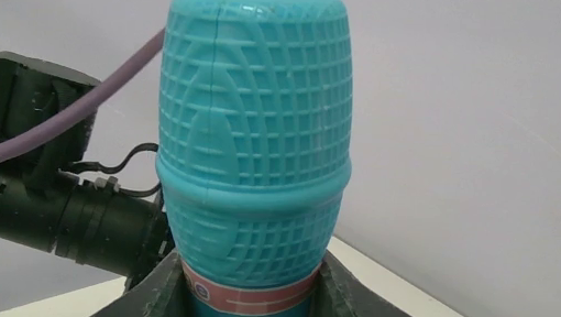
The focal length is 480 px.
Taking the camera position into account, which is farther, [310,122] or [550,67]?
[550,67]

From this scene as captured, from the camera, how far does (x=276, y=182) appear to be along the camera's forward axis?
0.09 metres

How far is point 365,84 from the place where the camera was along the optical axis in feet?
2.46

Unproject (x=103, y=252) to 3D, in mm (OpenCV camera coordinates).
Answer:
(-118, 63, 307)

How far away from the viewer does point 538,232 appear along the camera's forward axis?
55.4cm

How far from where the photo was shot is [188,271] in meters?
0.11

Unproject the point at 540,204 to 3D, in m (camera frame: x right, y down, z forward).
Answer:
(0.296, 0.053, 0.549)

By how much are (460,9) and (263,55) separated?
0.58 metres

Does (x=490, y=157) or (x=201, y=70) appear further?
(x=490, y=157)

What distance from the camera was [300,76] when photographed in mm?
90

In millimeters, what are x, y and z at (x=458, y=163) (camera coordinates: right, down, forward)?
(232, 8, 634)

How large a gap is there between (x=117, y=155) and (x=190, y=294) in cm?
64.1

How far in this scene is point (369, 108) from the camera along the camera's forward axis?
752 millimetres

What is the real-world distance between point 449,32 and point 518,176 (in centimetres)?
19.7

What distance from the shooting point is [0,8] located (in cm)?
58.6

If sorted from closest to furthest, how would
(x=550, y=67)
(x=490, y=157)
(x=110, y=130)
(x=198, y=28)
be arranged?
(x=198, y=28) < (x=550, y=67) < (x=490, y=157) < (x=110, y=130)

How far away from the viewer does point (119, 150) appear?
0.71 m

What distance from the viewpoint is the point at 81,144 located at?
30.3 centimetres

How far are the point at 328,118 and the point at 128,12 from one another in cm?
64.3

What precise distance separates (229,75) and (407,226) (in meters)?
0.67

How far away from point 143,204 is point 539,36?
45.2cm

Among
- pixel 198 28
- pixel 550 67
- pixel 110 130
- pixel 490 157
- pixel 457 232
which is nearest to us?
pixel 198 28

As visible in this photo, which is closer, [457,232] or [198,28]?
[198,28]
